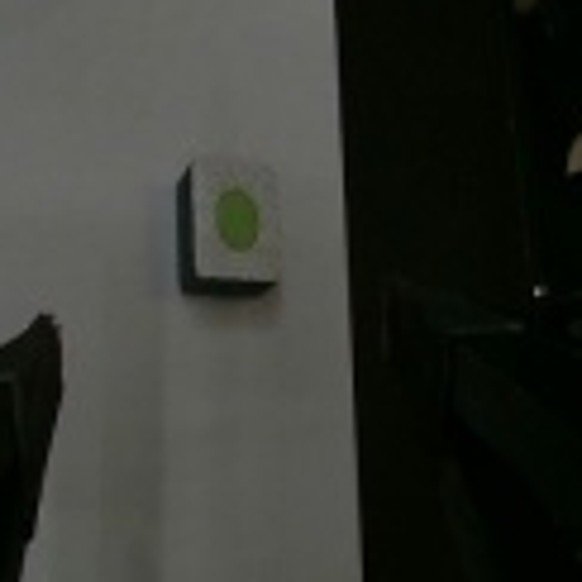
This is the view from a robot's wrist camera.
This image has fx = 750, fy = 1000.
### Need the closer of the spot at pixel <221, 212> and the spot at pixel <422, 131> to the camera.
The nearer one is the spot at pixel <221, 212>.

### What distance separates the spot at pixel <250, 126> from the camera? Roughly is fine.
I'd estimate 33 cm.

### Any idea how far the spot at pixel <250, 126> is from the spot at pixel <388, 97>? Roughly is fine.
approx 8 cm

### The spot at pixel <341, 97> is how far from the spot at pixel <364, 426>? Roughly is fine.
It comes to 12 cm.

### what depth is the spot at pixel <388, 97> at
Roughly is fine.
Depth: 37 cm.

### Is the spot at pixel <341, 97> more distant from the camera than 20 cm?
Yes.

### What's the camera's distance to the spot at pixel <398, 522>? Roughly is fine.
It's about 32 cm away.

### How far does the camera sit from the spot at pixel <364, 426>? Roughly is fine.
About 33 cm from the camera.

